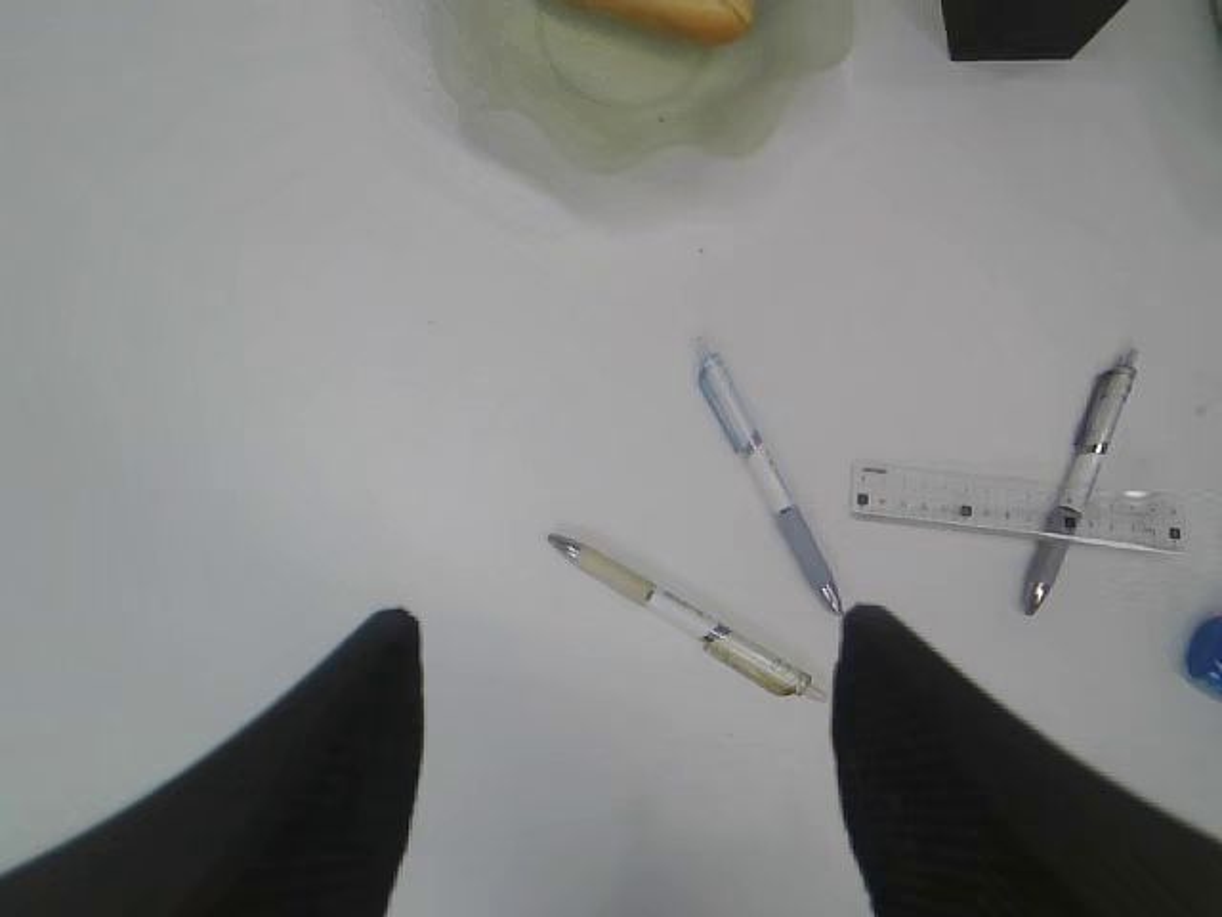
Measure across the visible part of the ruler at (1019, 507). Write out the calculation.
Actual size ≈ 17.2 cm
Edges: (852, 489), (1184, 525)
Size in the image = √((1184 − 852)² + (525 − 489)²) = 334 px
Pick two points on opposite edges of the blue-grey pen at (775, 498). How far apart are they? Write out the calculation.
Actual size ≈ 14.8 cm
Edges: (695, 344), (835, 612)
Size in the image = √((835 − 695)² + (612 − 344)²) = 302 px
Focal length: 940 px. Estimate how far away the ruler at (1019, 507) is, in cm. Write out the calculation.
Depth = focal length × actual size / size in the image = 940 × 17.2 / 334 = 48.4 cm
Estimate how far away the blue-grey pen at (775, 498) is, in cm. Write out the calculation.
Depth = focal length × actual size / size in the image = 940 × 14.8 / 302 = 46.1 cm
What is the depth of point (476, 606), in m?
0.445
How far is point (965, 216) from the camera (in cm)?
49.8
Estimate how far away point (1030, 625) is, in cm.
46.7
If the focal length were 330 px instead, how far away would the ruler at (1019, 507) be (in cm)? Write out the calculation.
Depth = focal length × actual size / size in the image = 330 × 17.2 / 334 = 17.0 cm
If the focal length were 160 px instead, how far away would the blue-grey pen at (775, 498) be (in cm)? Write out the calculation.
Depth = focal length × actual size / size in the image = 160 × 14.8 / 302 = 7.8 cm
